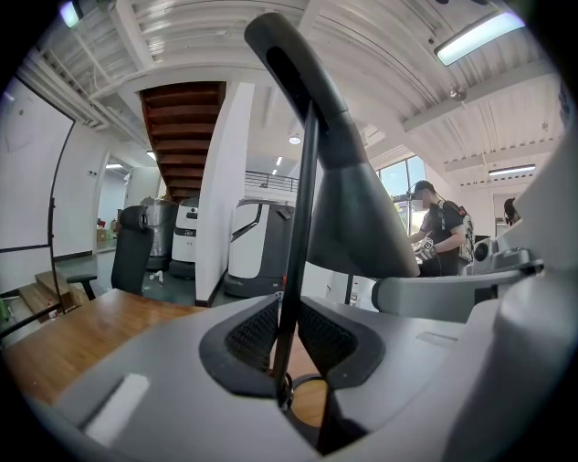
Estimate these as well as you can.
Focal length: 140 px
Estimate, in the real 3D scene, the distance from the point at column 210, row 194 to the point at column 236, row 288. (Unit: m) Number only. Answer: 0.97
For this image, is the camera closer to the point at column 233, row 185 or not, when compared with the point at column 230, row 148? Answer: no
distance camera the point at column 167, row 163
(Unit: m) Number only. Answer: 1.91
Tell me which of the point at column 236, row 288 and the point at column 210, row 194 is more distant from the lens. Answer: point at column 236, row 288
For this image, determine the depth of the point at column 191, row 158. (Unit: m) Number only. Answer: 1.94
camera to the point at column 162, row 237 distance pls
(Unit: m) Number only. Answer: 1.63
